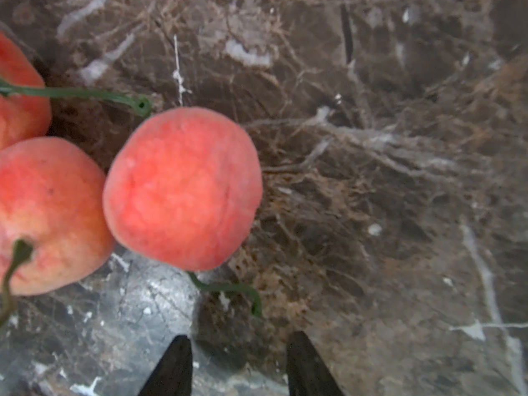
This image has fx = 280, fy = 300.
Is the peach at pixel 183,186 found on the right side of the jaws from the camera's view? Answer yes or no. No
